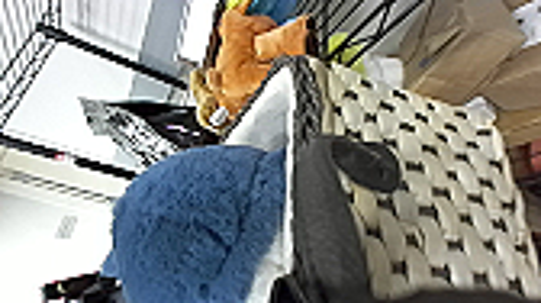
Query: For the point at (49, 62) and the point at (27, 124), whose distance to the camera is larger?
Result: point at (27, 124)
Query: Camera-to-point at (507, 78) range, in inches? No need to be exact. Leave out the unit.
Result: 16
Query: what depth is the point at (169, 37) at
(in inches) No need to be exact. Leave out the unit.
Result: 29
